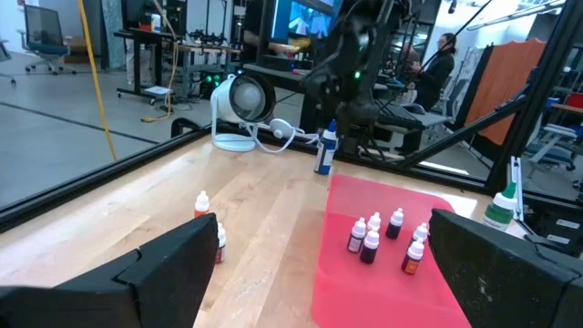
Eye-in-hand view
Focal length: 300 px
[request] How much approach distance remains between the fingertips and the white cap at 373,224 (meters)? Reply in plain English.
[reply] The gripper's remaining advance to be level with the white cap at 373,224 is 0.262 meters.
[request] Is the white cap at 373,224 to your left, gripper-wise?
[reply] no
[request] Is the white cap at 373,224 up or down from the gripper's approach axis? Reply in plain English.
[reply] For pointing at the white cap at 373,224, the required vertical shift in the gripper's frame is down.
